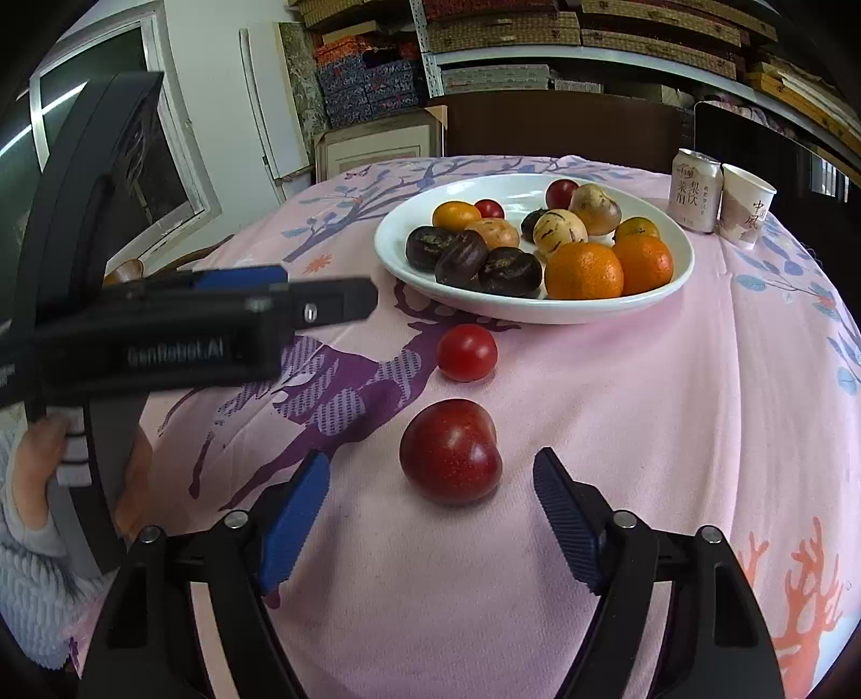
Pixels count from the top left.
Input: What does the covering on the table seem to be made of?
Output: Fabric
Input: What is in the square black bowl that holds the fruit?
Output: The dish is white and oval, not square and black.
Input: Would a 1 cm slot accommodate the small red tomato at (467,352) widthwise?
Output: No.
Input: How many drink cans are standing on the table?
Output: There is one drink can on the table.
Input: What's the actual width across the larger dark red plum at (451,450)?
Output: 3.7 cm.
